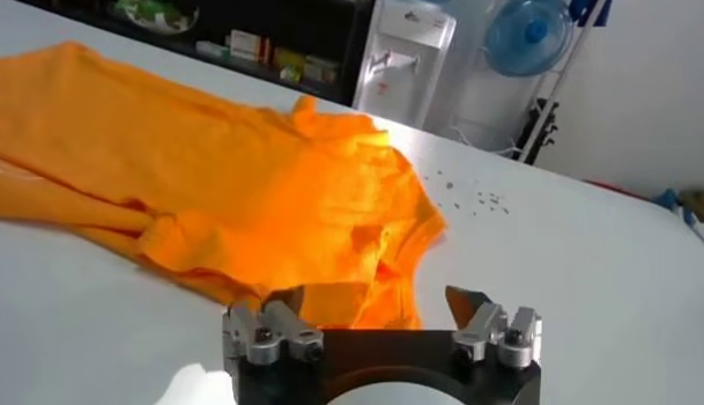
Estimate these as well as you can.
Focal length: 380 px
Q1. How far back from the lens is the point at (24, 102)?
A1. approx. 16.0in

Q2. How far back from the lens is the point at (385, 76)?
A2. approx. 58.1in

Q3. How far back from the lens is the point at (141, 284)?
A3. approx. 10.0in

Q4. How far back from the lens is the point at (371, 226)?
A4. approx. 13.9in

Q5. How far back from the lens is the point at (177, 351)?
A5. approx. 8.7in

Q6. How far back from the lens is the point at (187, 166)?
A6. approx. 14.8in

